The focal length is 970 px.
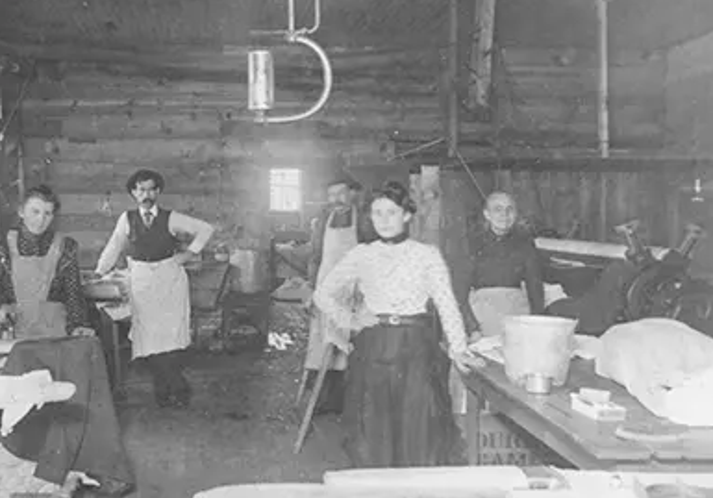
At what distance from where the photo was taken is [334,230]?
8.82 metres

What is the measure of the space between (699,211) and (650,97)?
8.76 ft

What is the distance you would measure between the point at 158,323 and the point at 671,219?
6859 mm

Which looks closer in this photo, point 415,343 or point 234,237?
point 415,343

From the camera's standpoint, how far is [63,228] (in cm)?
1421

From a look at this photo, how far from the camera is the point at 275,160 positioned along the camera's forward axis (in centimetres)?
1470

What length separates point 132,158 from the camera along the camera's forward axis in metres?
14.4

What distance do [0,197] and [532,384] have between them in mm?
10762

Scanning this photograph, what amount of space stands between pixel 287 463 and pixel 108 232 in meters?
7.72

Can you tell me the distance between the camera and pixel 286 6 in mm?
12347

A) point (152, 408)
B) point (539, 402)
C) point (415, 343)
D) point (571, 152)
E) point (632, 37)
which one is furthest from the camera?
point (632, 37)

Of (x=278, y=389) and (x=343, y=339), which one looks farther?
(x=278, y=389)

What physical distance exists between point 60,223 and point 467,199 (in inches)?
245

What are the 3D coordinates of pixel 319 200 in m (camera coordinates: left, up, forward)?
(0.58, 0.72, 14.73)

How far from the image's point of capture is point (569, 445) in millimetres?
3979

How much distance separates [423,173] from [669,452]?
646cm

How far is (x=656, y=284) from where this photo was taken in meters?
8.35

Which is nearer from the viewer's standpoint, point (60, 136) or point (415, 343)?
point (415, 343)

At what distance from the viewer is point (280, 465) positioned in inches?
291

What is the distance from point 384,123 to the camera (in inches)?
586

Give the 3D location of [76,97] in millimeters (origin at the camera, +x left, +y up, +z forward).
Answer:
(4194, 2279, 14282)

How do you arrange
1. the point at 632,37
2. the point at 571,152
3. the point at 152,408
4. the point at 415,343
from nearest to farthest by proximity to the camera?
the point at 415,343 → the point at 152,408 → the point at 571,152 → the point at 632,37

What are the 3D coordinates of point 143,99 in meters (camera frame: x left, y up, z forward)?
(3.22, 2.26, 14.46)
